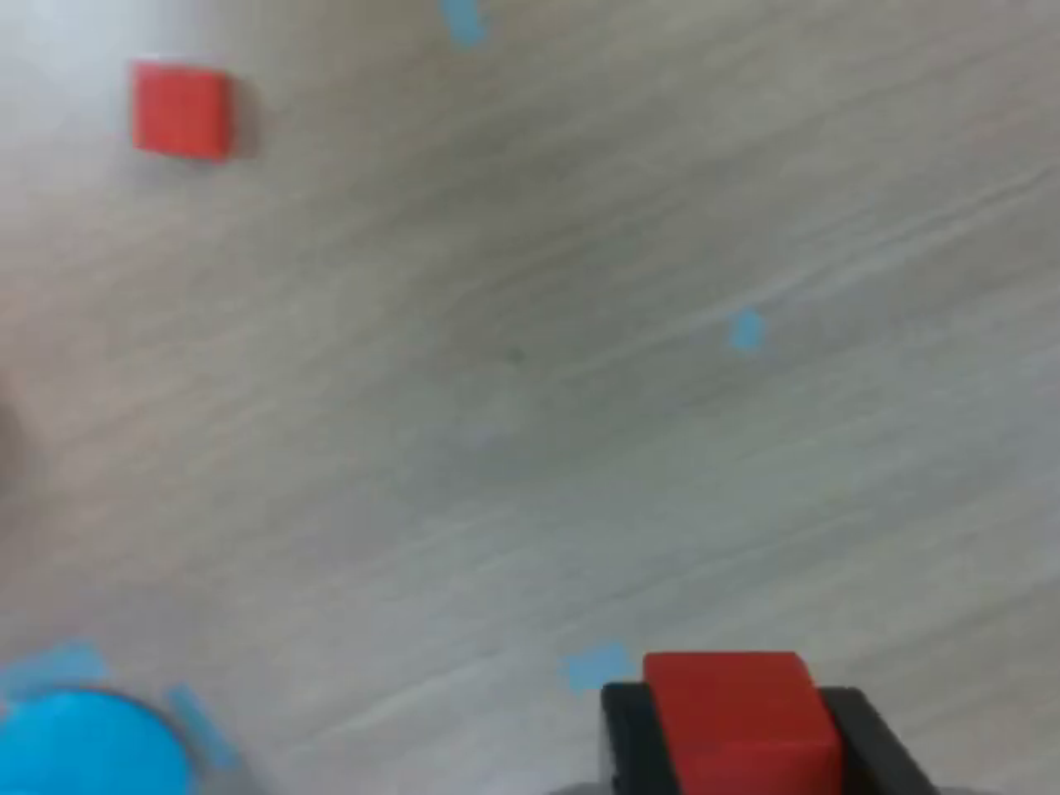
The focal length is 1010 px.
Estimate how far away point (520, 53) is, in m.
0.341
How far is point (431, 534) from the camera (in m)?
0.400
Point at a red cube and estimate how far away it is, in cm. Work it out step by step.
Position in the image: (183, 103)
Edges: (182, 65), (182, 154)
Apparent span = 154 - 65 = 89 px
Real span ≈ 2.6 cm
Depth = focal length * real span / apparent span = 1010 * 2.6 / 89 = 29.5 cm
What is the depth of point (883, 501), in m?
0.415
